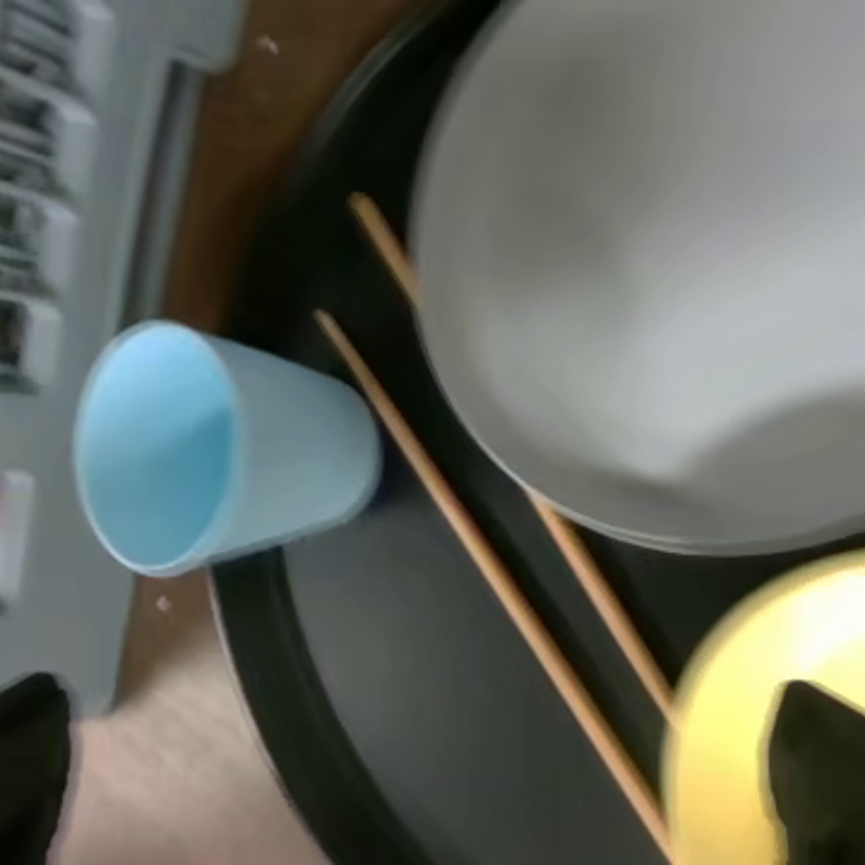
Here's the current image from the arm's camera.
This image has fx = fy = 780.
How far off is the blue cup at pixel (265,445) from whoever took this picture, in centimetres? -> 22.9 centimetres.
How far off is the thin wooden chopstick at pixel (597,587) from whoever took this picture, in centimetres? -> 24.2 centimetres.
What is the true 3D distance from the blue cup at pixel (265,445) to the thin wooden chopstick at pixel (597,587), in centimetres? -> 11.0 centimetres.
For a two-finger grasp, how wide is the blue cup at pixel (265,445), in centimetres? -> 9.7 centimetres.
